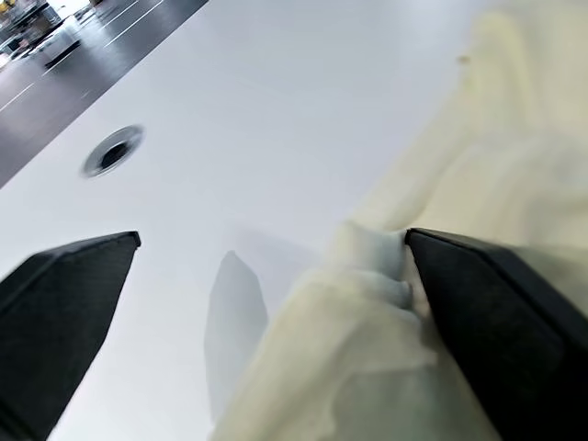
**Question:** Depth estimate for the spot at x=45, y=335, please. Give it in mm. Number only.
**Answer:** 59

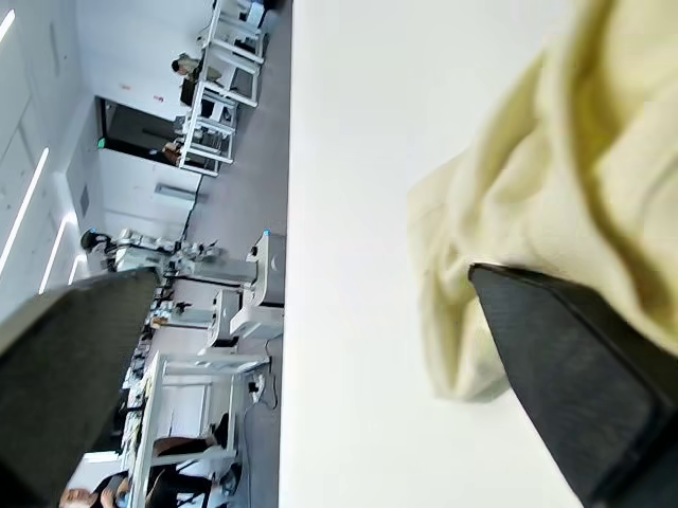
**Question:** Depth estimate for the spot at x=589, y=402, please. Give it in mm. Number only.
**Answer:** 52

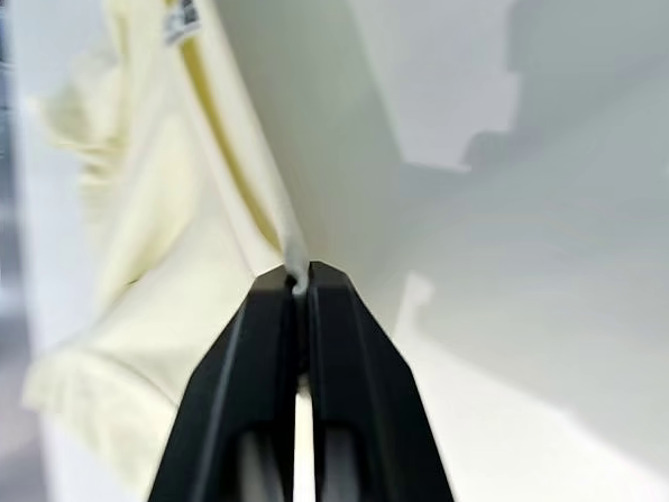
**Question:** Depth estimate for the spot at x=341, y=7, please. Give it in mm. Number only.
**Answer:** 140

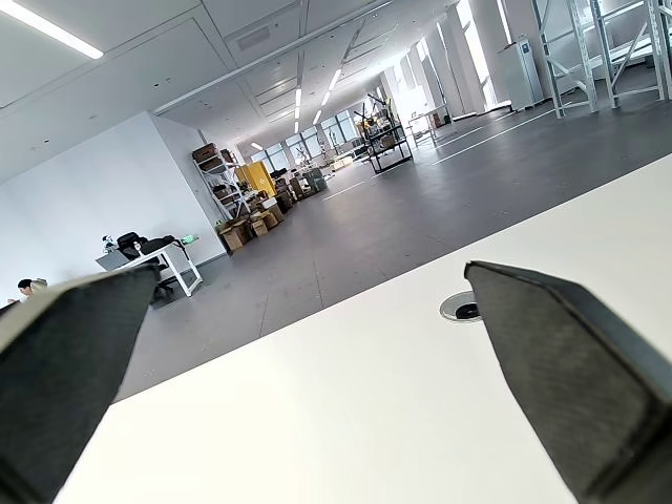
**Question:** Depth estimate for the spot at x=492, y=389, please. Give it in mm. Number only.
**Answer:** 262

